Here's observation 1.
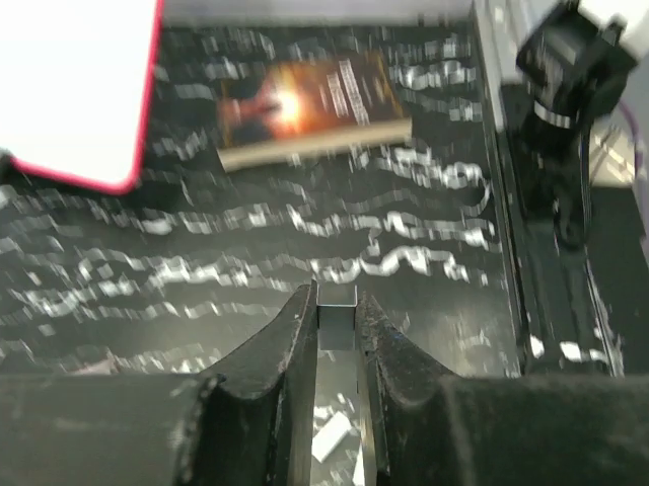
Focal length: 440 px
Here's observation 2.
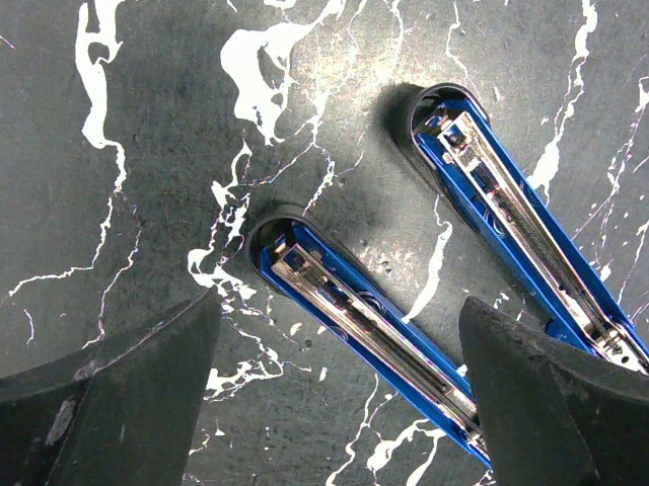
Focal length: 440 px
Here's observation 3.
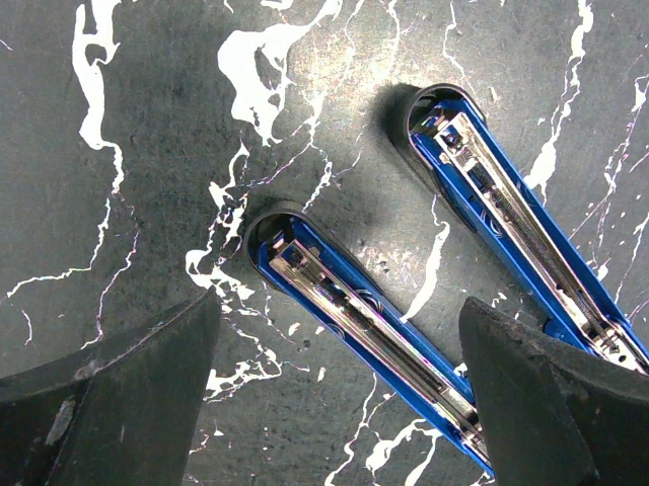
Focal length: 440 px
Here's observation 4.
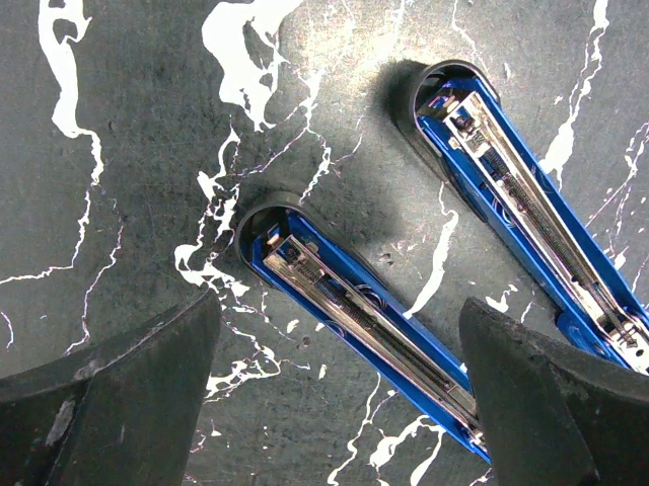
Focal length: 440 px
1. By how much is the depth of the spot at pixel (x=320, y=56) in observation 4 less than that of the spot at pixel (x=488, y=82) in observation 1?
380 mm
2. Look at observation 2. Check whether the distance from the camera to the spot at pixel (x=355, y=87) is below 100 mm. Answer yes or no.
No
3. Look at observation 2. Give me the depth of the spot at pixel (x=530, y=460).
About 89 mm
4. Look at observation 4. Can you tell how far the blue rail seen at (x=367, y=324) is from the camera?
About 160 mm
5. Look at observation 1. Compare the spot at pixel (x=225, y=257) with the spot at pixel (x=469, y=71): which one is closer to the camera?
The spot at pixel (x=225, y=257)
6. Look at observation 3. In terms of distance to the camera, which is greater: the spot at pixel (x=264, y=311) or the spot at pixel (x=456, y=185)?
The spot at pixel (x=264, y=311)
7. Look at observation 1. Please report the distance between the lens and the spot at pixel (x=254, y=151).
About 474 mm
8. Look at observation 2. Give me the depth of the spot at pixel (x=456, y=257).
About 195 mm
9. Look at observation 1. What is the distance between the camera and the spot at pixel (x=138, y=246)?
About 437 mm
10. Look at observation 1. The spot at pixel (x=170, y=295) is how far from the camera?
About 407 mm
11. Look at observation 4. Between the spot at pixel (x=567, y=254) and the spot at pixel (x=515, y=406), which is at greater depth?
The spot at pixel (x=567, y=254)
